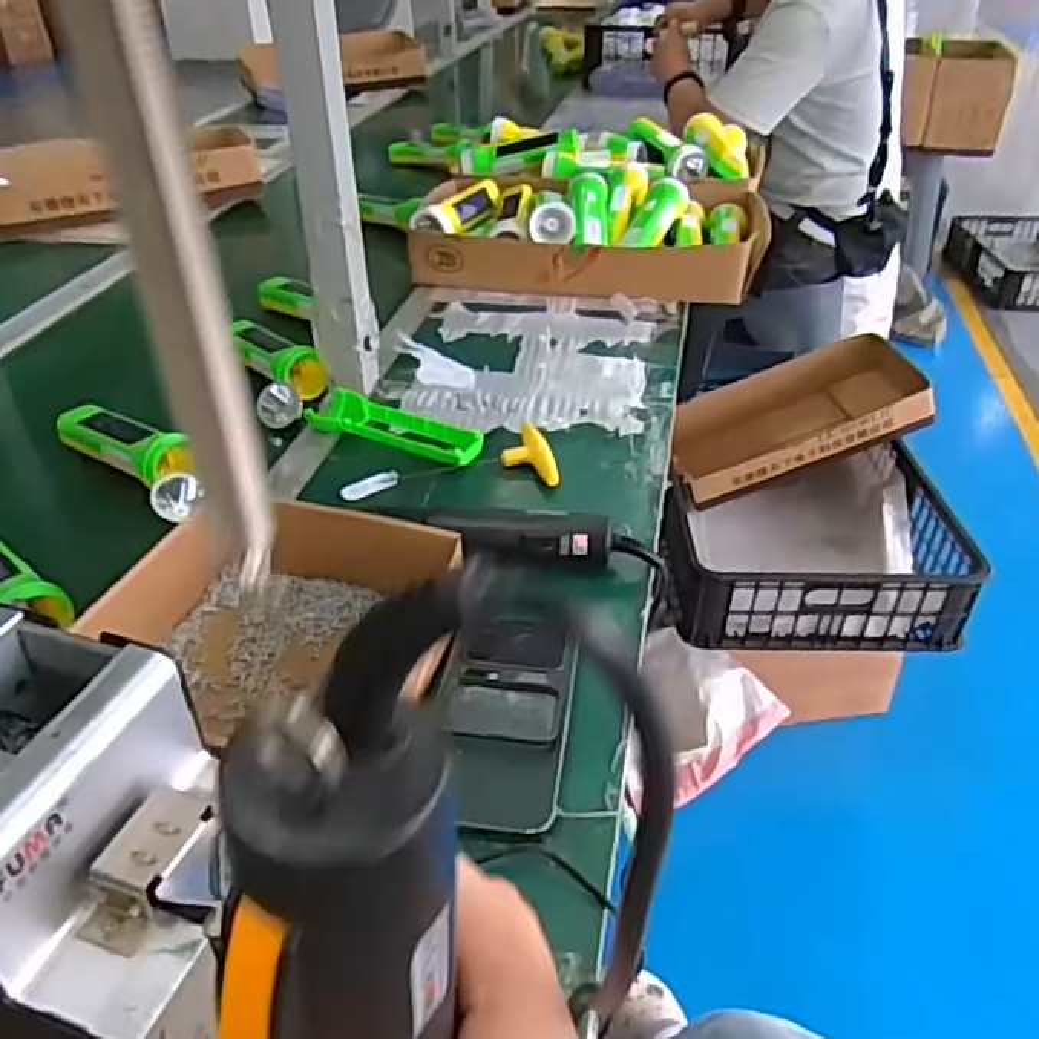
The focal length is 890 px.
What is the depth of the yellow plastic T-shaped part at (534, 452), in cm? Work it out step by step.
Edge pixels: (501, 453), (560, 480)
True size: about 5.6 cm
Size in pixels = sqrt((560 - 501)^2 + (480 - 453)^2) = 65 px
Distance from the camera = focal length * true size / size in pixels = 890 * 5.6 / 65 = 76.7 cm
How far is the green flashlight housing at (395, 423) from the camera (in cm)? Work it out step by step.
Edge pixels: (307, 410), (478, 457)
True size: about 16.0 cm
Size in pixels = sqrt((478 - 307)^2 + (457 - 410)^2) = 177 px
Distance from the camera = focal length * true size / size in pixels = 890 * 16.0 / 177 = 80.5 cm
